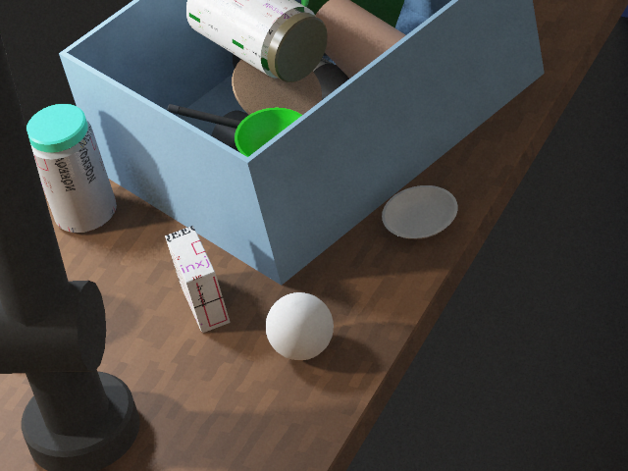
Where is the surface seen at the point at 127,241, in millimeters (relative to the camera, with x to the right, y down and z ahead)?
(-198, 7, 2598)

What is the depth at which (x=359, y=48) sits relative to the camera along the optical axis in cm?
256.8

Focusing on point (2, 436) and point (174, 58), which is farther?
point (174, 58)

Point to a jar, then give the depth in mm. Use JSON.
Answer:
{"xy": [264, 33], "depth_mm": 2517}

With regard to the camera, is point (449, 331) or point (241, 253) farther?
point (449, 331)

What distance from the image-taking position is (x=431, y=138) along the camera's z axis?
2578mm

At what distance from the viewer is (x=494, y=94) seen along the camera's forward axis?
262.3cm

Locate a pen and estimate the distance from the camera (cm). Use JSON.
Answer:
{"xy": [203, 116], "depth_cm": 255.4}

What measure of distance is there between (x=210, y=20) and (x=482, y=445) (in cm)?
118.4

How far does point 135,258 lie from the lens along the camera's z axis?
2.577m

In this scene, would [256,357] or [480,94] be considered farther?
[480,94]

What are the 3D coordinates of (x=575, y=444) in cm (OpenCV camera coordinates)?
(37.7, 30.1, 353.4)

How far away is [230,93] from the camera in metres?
2.741

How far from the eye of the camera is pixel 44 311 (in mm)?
2254

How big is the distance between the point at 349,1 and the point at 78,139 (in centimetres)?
32.8

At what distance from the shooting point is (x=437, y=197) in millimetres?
2545

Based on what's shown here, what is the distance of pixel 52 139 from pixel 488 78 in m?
0.466

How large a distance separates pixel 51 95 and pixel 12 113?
7.276ft

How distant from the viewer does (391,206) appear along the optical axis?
8.342 feet
